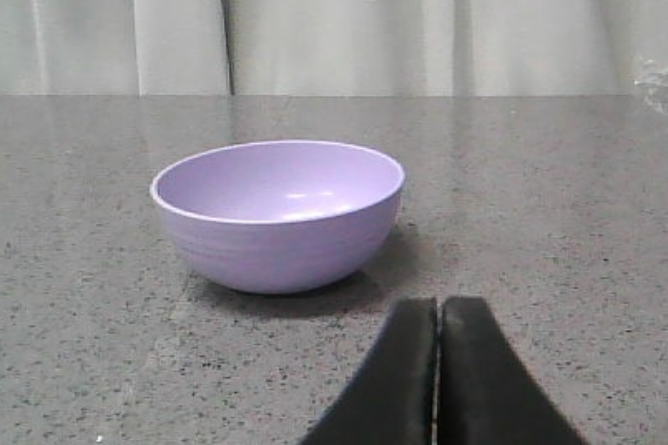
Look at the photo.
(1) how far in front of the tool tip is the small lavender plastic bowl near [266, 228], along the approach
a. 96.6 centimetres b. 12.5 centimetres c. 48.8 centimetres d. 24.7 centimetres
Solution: d
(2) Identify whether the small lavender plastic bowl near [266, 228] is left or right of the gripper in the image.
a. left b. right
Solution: a
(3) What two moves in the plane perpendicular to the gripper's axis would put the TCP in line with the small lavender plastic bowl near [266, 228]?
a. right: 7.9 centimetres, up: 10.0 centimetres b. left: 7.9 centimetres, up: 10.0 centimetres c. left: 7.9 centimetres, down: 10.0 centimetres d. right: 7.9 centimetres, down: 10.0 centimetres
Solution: c
